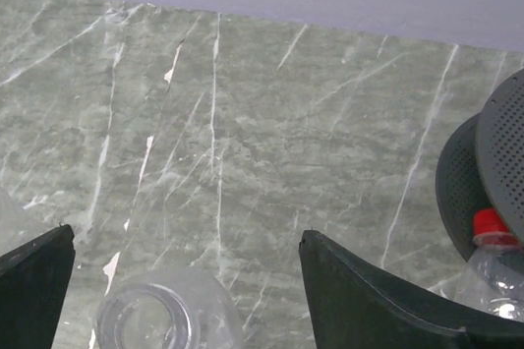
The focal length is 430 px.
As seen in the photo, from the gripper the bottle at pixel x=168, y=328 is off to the left.
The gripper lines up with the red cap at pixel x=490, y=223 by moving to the right.
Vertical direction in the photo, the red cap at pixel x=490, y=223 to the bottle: down.
